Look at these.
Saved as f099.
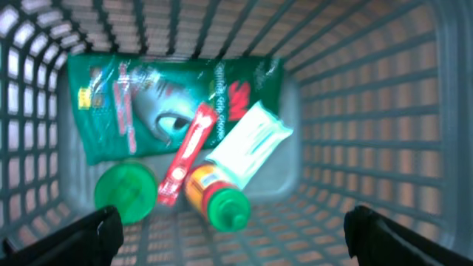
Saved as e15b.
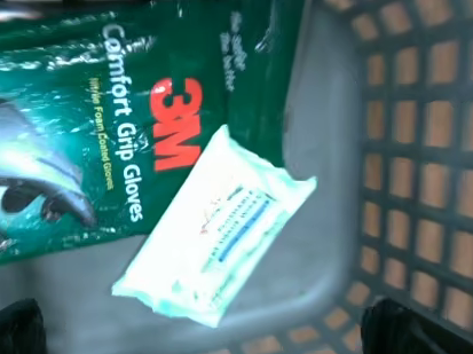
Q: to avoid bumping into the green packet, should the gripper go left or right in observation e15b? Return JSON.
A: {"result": "right"}
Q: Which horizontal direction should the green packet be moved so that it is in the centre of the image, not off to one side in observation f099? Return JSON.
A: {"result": "right"}
